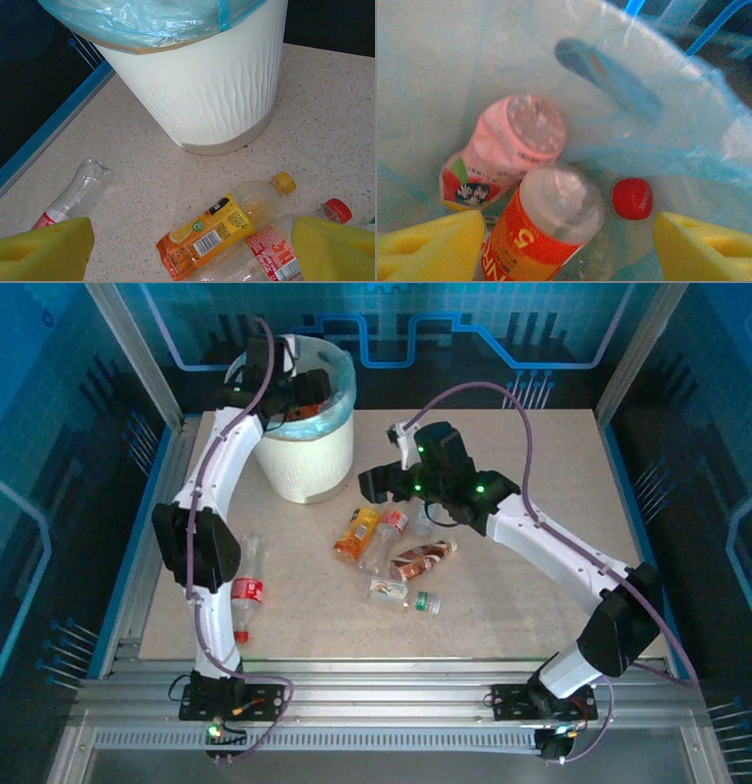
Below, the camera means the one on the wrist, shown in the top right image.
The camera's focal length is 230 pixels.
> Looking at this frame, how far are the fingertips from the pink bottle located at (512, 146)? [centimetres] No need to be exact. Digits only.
8
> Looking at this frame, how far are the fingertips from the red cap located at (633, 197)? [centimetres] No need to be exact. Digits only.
8
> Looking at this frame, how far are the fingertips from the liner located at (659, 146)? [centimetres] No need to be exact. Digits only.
7
